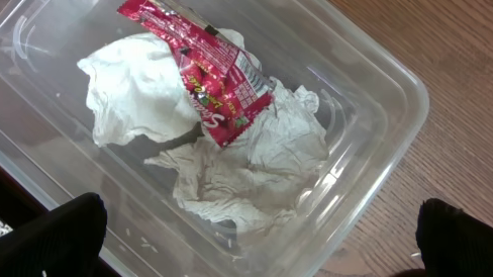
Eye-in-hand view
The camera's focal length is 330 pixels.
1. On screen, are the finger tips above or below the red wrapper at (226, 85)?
Below
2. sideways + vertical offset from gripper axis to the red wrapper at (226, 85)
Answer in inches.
Left 1.0 in, down 1.2 in
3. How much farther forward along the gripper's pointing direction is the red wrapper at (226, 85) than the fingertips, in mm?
156 mm
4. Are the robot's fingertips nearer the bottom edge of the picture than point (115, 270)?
No
